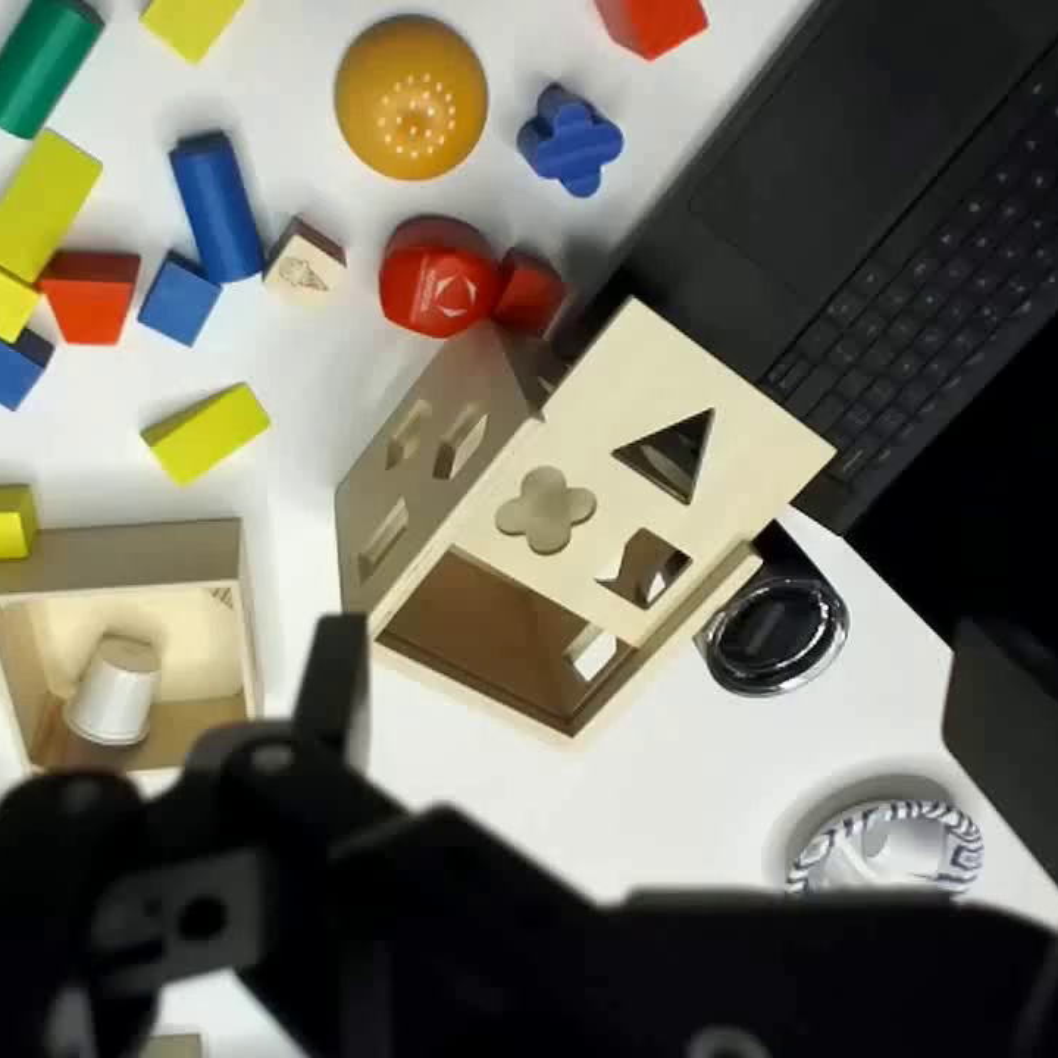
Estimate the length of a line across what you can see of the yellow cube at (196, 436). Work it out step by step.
Actual size ≈ 5.9 cm
Opposite edges: (159, 462), (254, 398)
Apparent size = sqrt((254 - 159)^2 + (462 - 398)^2) = 115 px
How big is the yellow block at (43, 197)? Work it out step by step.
Actual size ≈ 6.4 cm
Opposite edges: (2, 266), (74, 147)
Apparent size = sqrt((74 - 2)^2 + (266 - 147)^2) = 139 px
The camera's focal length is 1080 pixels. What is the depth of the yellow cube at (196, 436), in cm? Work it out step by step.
Distance = focal length * actual size / apparent size = 1080 * 5.9 / 115 = 55.4 cm
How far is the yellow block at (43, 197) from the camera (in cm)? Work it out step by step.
Distance = focal length * actual size / apparent size = 1080 * 6.4 / 139 = 49.7 cm
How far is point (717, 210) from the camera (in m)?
0.543
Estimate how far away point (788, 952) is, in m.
0.089
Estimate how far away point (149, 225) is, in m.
0.519
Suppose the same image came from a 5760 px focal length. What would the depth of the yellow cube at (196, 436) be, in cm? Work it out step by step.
Distance = focal length * actual size / apparent size = 5760 * 5.9 / 115 = 295.5 cm
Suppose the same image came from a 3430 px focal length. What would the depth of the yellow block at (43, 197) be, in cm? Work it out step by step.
Distance = focal length * actual size / apparent size = 3430 * 6.4 / 139 = 157.9 cm
